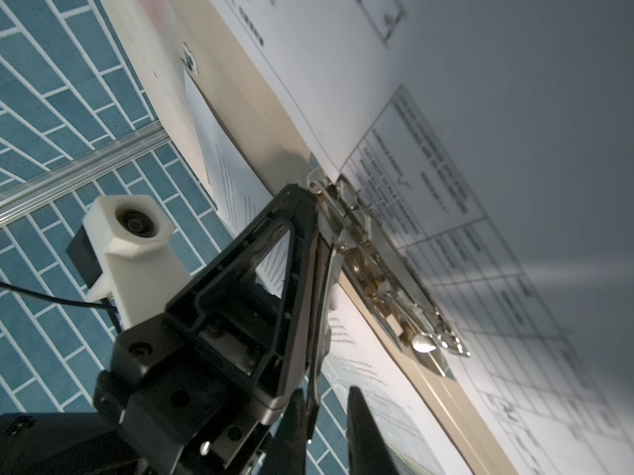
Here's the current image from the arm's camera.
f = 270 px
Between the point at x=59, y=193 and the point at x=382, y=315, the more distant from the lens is the point at x=59, y=193.
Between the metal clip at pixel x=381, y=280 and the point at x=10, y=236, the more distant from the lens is the point at x=10, y=236.
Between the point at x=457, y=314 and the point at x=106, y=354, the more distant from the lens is the point at x=106, y=354.
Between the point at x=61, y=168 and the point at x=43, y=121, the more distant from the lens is the point at x=61, y=168.
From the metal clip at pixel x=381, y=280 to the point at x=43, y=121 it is 59.2 cm.
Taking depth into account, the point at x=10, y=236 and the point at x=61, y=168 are 14.4 cm apart.
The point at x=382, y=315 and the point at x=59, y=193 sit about 68.2 cm from each other.
